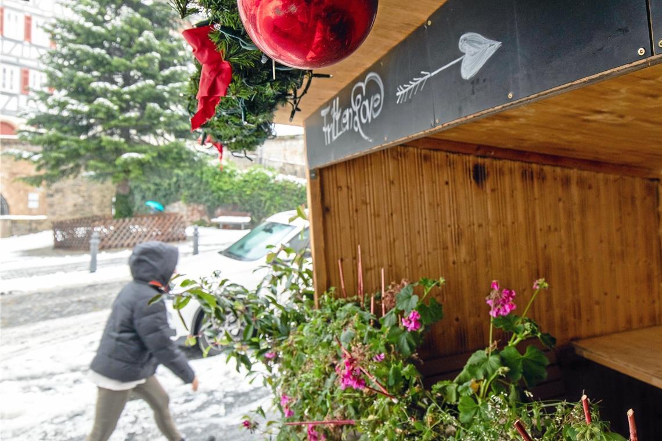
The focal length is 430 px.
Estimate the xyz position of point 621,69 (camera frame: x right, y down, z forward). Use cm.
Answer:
(46, -24, 69)

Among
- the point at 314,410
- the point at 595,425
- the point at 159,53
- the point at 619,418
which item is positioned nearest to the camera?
the point at 595,425

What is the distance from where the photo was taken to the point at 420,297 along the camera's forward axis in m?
2.37

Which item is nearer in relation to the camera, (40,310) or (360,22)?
(360,22)

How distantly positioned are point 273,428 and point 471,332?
4.64 ft

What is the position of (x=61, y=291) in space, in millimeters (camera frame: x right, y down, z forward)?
(-4930, 1292, 7934)

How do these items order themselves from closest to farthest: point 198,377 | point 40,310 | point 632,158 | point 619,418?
point 632,158, point 619,418, point 198,377, point 40,310

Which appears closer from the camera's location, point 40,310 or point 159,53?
point 40,310

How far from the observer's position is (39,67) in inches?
516

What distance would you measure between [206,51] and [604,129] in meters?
1.34

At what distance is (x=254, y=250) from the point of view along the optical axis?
484cm

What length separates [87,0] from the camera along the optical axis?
13.1 meters

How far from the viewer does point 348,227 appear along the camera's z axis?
236 cm

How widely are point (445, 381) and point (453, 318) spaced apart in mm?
1087

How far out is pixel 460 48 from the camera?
1.06m

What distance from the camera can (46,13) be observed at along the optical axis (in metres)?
17.4

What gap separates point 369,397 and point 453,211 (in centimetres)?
127

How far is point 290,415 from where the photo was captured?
1979 mm

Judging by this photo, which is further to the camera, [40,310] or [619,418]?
[40,310]

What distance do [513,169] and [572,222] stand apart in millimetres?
563

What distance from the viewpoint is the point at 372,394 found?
5.14ft

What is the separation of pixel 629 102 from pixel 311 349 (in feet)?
4.78

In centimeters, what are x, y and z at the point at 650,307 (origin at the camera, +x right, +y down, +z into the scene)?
(219, 60, 297)
